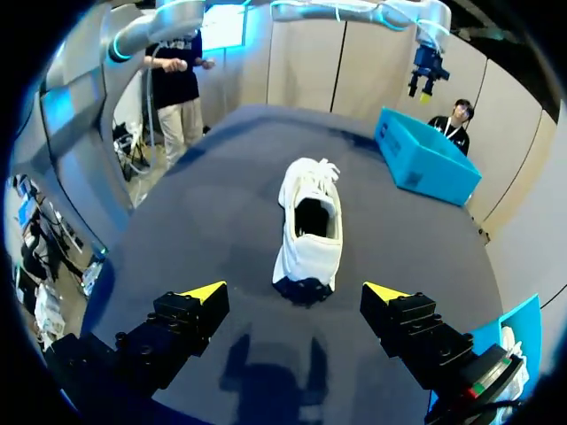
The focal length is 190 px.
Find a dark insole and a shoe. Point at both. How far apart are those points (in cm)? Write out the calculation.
Dark insole: at (310, 223), depth ~ 26.6 cm
Shoe: at (312, 247), depth ~ 18.1 cm
Gap across the image ~ 2.1 cm
Depth gap = 26.6 - 18.1 = 8.5 cm
Distance = sqrt(gap across the image**2 + depth gap**2) = sqrt(2.1**2 + 8.5**2) = 8.8 cm
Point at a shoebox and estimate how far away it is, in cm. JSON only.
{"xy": [428, 166], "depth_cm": 39.1}
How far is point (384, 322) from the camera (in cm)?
7.3
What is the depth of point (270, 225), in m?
0.34
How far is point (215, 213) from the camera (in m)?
0.34
